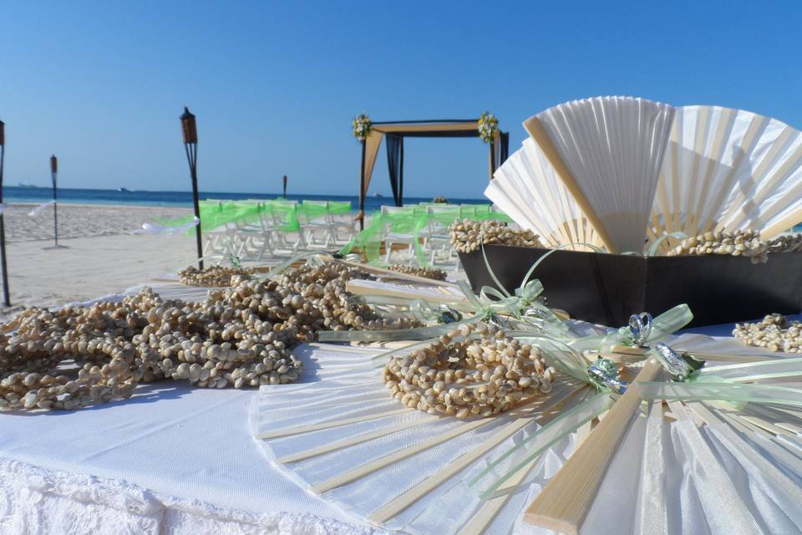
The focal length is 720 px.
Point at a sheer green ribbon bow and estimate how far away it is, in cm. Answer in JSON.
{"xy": [638, 330], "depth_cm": 67.0}
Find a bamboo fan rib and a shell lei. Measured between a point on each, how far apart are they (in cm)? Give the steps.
Bamboo fan rib: at (608, 160), depth ≈ 78.7 cm
Shell lei: at (468, 373), depth ≈ 66.5 cm
Gap across the image ≈ 27.0 cm
Depth gap = 78.7 − 66.5 = 12.2 cm
Total distance = √(gap across the image² + depth gap²) = √(27.0² + 12.2²) = 29.6 cm
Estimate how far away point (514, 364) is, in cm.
64.4
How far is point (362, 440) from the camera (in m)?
0.635
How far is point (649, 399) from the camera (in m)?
0.633
